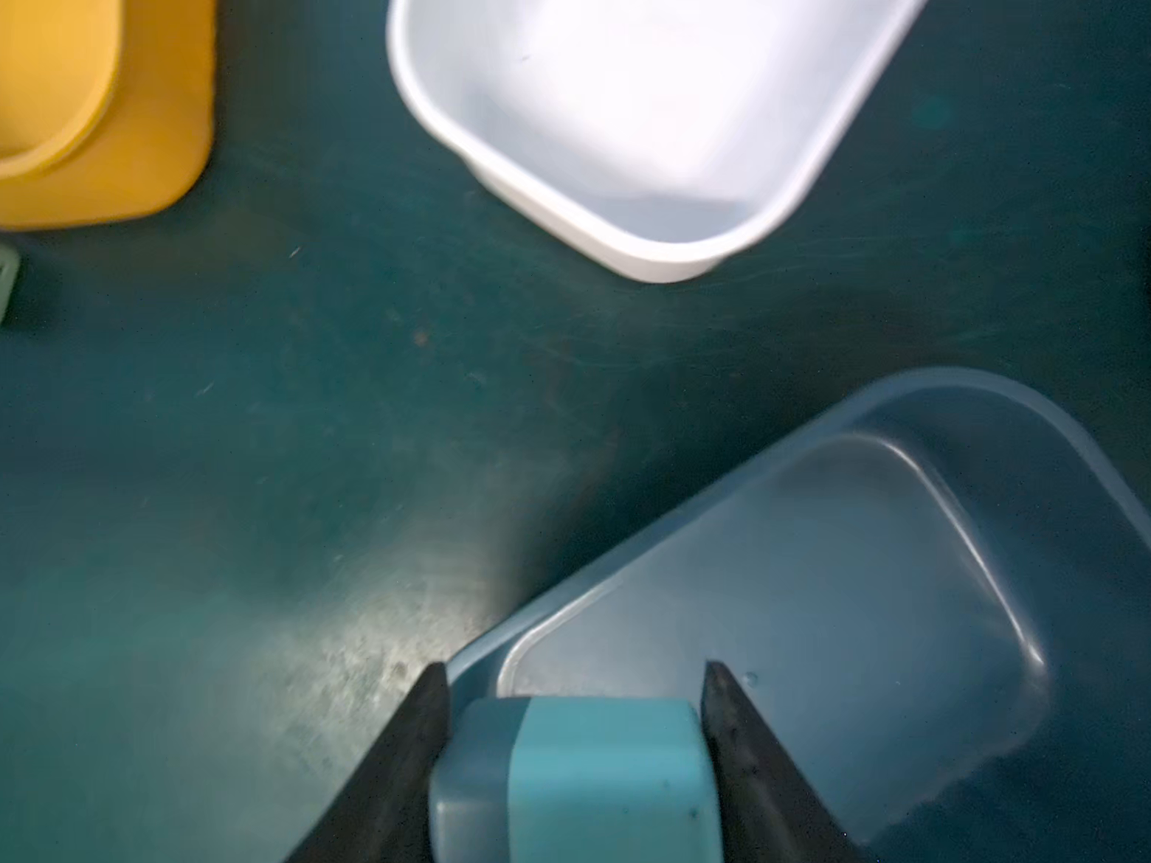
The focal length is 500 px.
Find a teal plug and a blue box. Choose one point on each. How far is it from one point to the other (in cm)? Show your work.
Teal plug: pixel (609, 790), depth ≈ 7.2 cm
Blue box: pixel (937, 376), depth ≈ 15.9 cm
Difference in the image plane ≈ 13.0 cm
Depth difference = 15.9 − 7.2 = 8.7 cm
Straight-line distance = √(difference in the image plane² + depth difference²) = √(13.0² + 8.7²) = 15.6 cm
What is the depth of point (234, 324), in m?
0.251
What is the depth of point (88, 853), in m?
0.236
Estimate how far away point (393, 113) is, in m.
0.254
